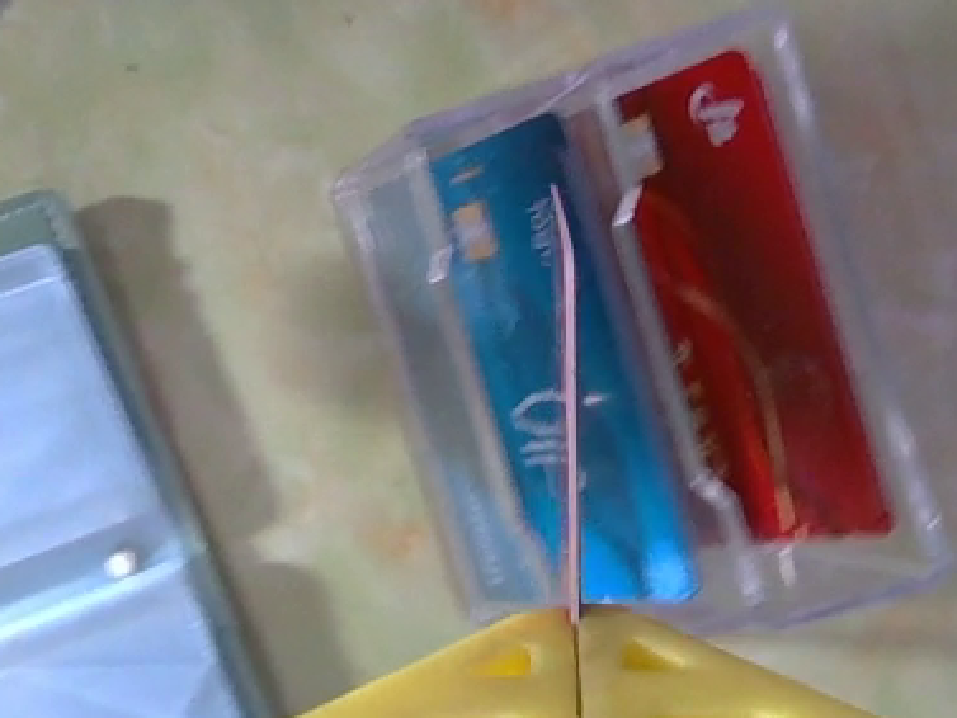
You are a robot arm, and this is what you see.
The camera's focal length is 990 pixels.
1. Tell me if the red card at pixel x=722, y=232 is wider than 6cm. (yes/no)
no
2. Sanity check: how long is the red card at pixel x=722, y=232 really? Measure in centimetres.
8.4cm
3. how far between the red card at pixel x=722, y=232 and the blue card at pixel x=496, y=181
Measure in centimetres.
4.4cm
